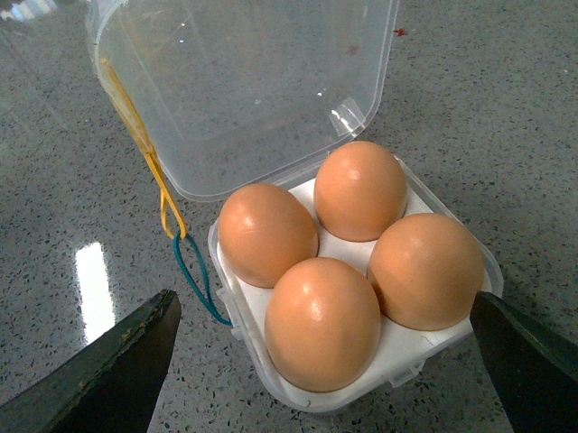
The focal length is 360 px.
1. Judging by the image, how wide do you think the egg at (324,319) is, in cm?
about 4cm
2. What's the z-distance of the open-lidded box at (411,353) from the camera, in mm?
about 124mm
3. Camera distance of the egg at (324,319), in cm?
about 11cm
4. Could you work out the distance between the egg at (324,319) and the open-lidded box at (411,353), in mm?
about 36mm
